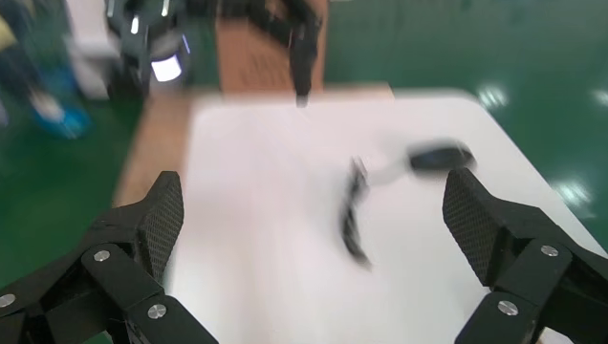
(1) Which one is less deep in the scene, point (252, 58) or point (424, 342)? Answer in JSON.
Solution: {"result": "point (424, 342)"}
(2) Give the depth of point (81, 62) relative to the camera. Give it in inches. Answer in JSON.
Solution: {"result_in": 65.0}
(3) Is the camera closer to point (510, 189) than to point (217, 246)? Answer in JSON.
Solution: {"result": false}
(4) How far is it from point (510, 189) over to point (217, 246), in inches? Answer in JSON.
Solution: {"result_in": 15.3}
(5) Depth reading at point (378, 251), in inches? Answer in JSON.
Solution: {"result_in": 19.2}
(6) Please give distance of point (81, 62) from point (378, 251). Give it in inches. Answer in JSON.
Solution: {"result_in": 63.8}
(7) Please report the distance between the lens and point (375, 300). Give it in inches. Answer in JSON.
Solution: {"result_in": 17.6}
